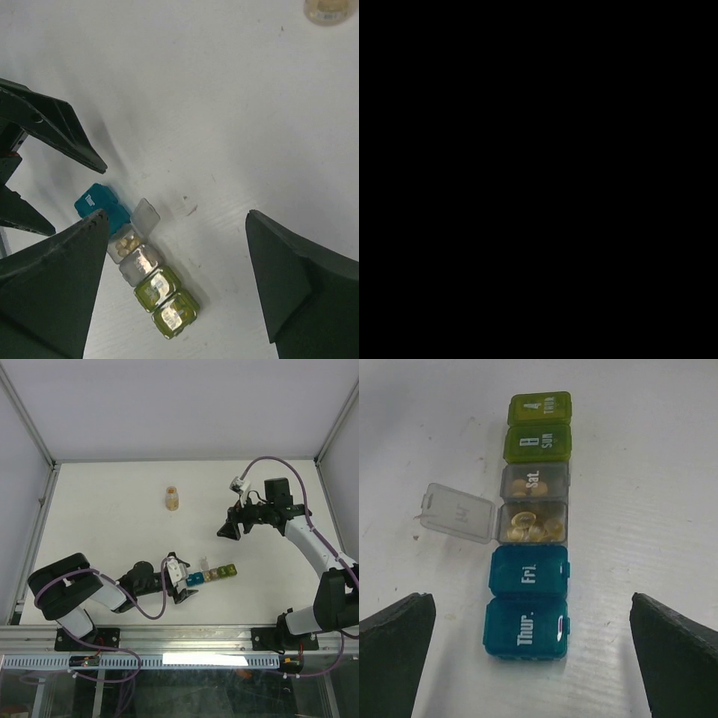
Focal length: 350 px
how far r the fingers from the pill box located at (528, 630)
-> 21 mm.
